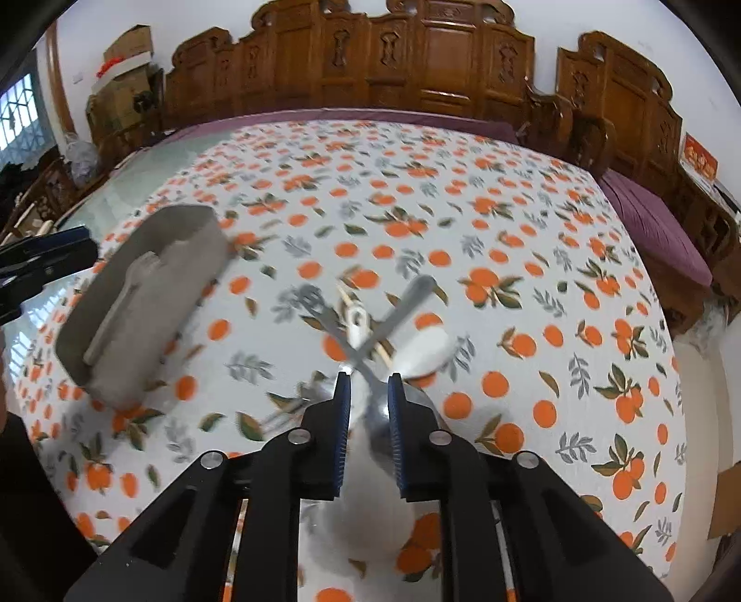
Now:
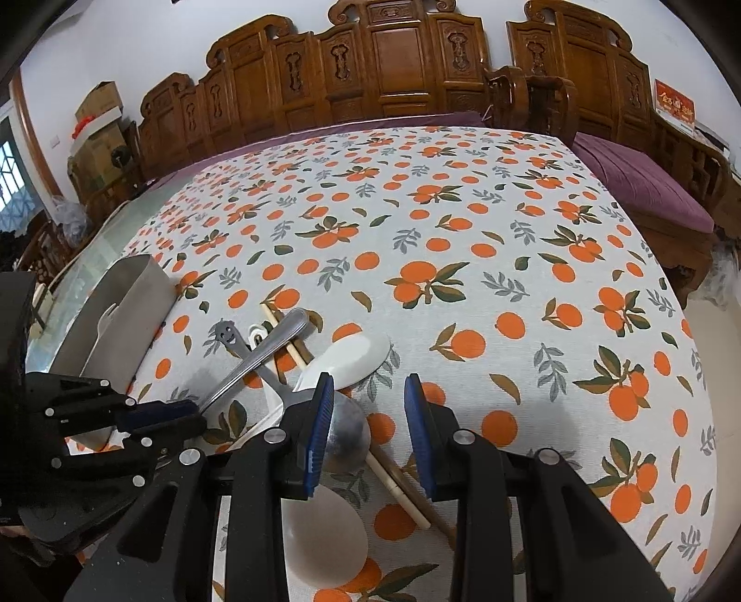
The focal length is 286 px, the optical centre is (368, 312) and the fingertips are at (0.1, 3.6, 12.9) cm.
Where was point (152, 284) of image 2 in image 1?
[211, 237]
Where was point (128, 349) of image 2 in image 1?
[173, 304]
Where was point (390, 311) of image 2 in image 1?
[464, 307]
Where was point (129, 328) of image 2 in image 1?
[183, 281]
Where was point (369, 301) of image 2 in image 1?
[445, 295]
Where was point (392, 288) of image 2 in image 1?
[464, 287]
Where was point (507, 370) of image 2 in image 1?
[551, 370]
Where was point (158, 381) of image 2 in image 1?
[212, 342]
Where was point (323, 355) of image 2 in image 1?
[410, 338]
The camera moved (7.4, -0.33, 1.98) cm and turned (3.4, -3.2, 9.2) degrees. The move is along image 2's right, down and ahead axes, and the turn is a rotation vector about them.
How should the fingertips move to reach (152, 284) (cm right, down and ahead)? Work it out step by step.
Match in image 1: (211, 237)
Lens distortion: too large to triangulate
Depth by eye: about 22.3 cm
Right of the camera: about -21.4 cm
Down from the camera: about -2.8 cm
Offset = (right, down, depth) - fingertips = (-21.4, -2.8, 22.3) - (0.1, 3.6, 12.9) = (-21.5, -6.4, 9.4) cm
Between the fingers? no
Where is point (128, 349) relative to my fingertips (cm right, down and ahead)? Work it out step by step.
Match in image 1: (173, 304)
Lens distortion: too large to triangulate
Depth by eye: about 19.6 cm
Right of the camera: about -22.6 cm
Down from the camera: about 3.5 cm
Offset = (right, down, depth) - fingertips = (-22.6, 3.5, 19.6) - (0.1, 3.6, 12.9) = (-22.7, -0.1, 6.7) cm
Between the fingers? no
